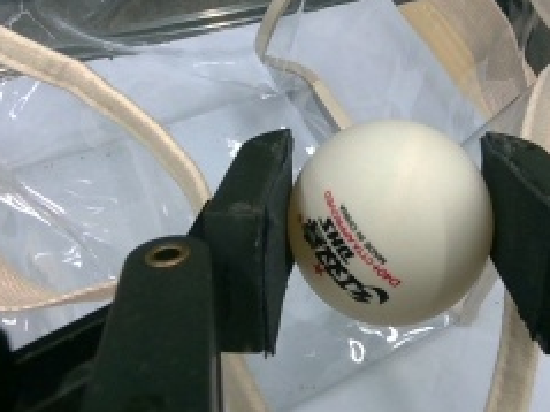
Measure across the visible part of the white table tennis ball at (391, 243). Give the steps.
Actual size: about 3.7 cm
Edges: (391, 120), (391, 325)
Size in the image = 325 - 120 = 205 px
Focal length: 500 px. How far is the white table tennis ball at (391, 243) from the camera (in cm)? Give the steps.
Distance from the camera = focal length * actual size / size in the image = 500 * 3.7 / 205 = 9.0 cm
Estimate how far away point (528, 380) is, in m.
0.117
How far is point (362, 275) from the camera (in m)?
0.085
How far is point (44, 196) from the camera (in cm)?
30.5
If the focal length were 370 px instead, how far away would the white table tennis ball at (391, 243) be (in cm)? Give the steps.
Distance from the camera = focal length * actual size / size in the image = 370 * 3.7 / 205 = 6.7 cm
